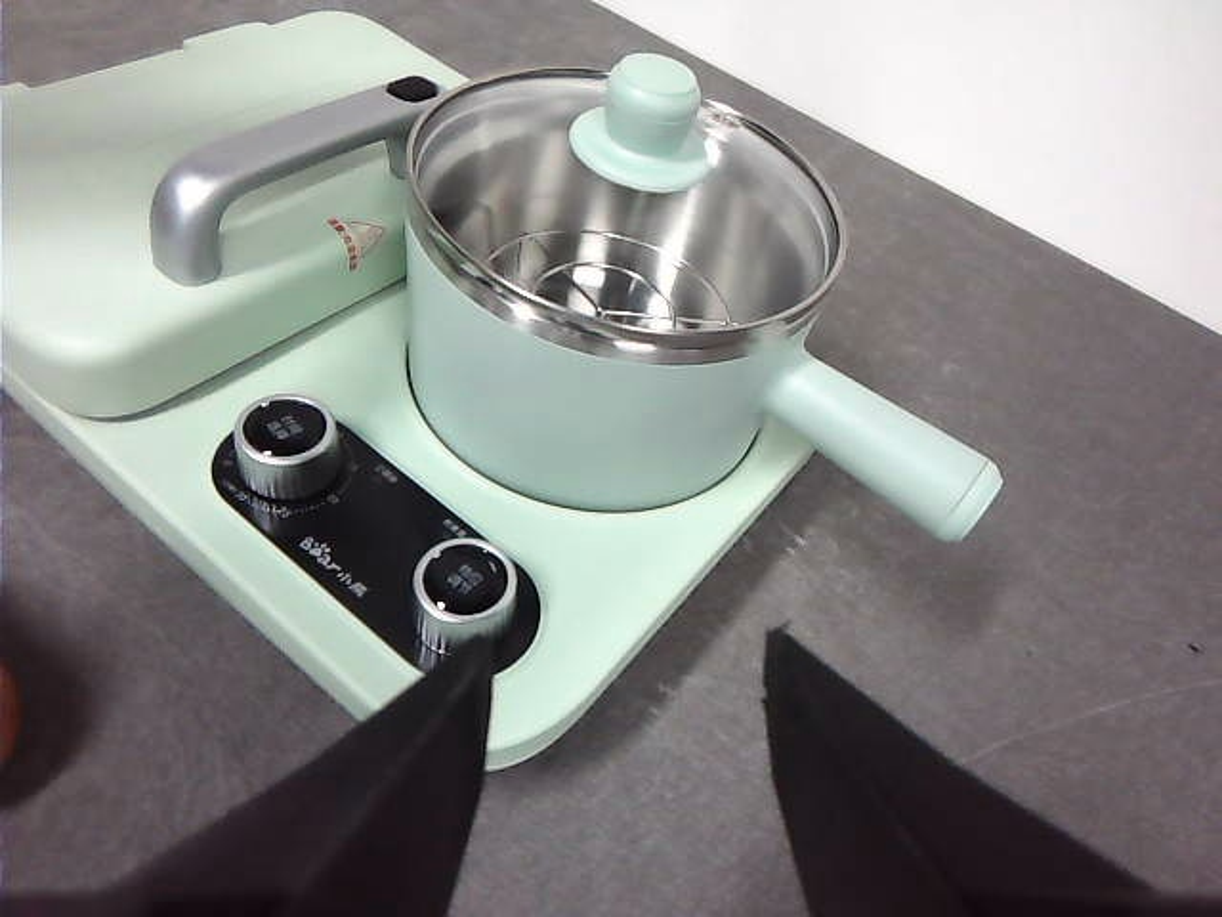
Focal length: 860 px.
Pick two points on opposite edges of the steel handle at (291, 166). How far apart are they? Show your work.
True span ~ 13.0 cm
Edges: (150, 243), (438, 88)
Apparent span = sqrt((438 - 150)**2 + (243 - 88)**2) = 327 px
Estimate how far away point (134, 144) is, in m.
0.357
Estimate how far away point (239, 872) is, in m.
0.069
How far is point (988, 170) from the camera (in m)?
0.633
